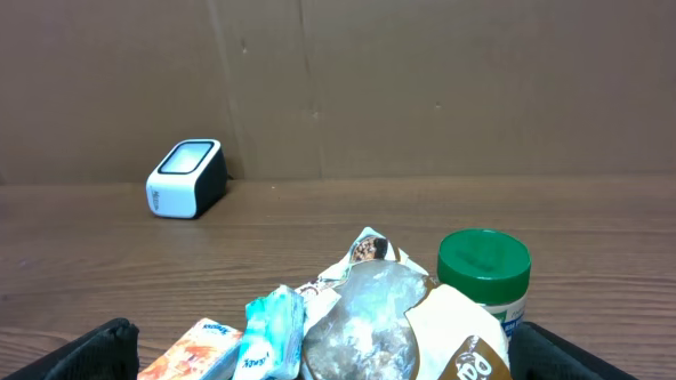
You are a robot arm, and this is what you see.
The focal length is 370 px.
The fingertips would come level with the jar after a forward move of 0.161 meters.
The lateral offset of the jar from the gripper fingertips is 0.112 meters to the right.
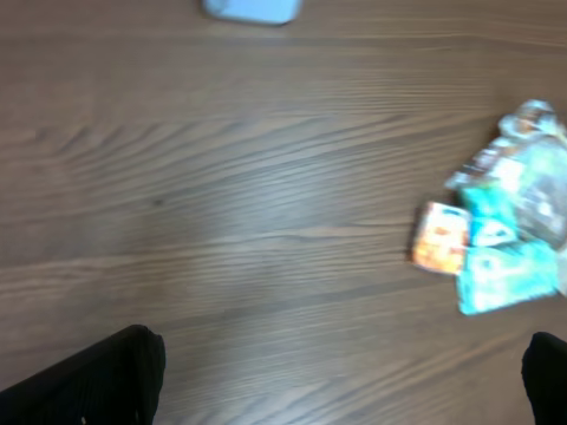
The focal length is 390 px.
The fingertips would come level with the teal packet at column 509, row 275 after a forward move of 0.304 meters.
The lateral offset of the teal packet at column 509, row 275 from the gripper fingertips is 0.201 meters to the right.
